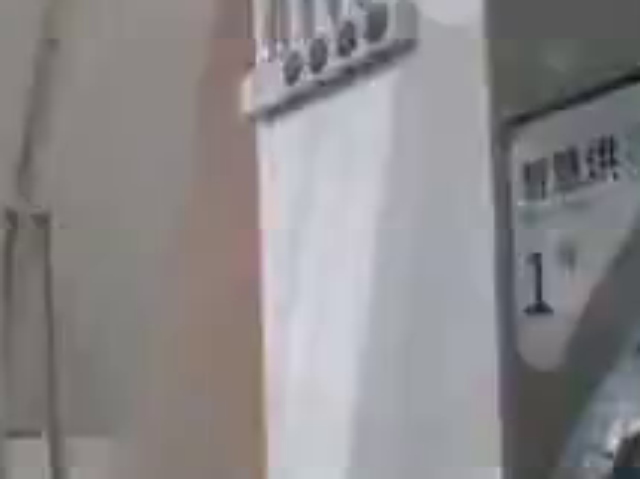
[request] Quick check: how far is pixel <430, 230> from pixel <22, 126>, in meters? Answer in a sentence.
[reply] Pixel <430, 230> and pixel <22, 126> sit about 0.86 m from each other.
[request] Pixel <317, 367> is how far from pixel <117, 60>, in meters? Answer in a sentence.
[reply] A straight line from pixel <117, 60> to pixel <317, 367> would be 0.99 m long.
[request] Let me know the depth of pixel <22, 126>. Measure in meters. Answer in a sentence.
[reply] The camera is separated from pixel <22, 126> by 1.60 m.
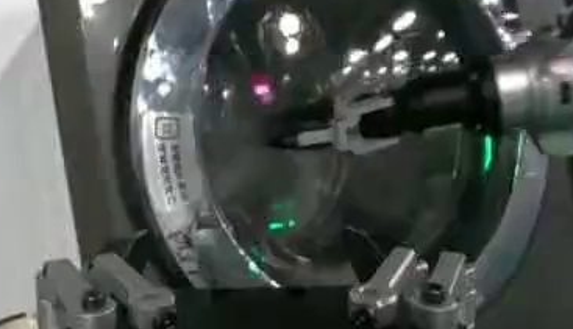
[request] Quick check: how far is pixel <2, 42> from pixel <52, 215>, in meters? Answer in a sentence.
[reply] Pixel <2, 42> and pixel <52, 215> sit about 0.47 m from each other.
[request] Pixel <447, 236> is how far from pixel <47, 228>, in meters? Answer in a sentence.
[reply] A straight line from pixel <47, 228> to pixel <447, 236> would be 1.02 m long.
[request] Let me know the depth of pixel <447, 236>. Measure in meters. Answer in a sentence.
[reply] The camera is separated from pixel <447, 236> by 0.65 m.
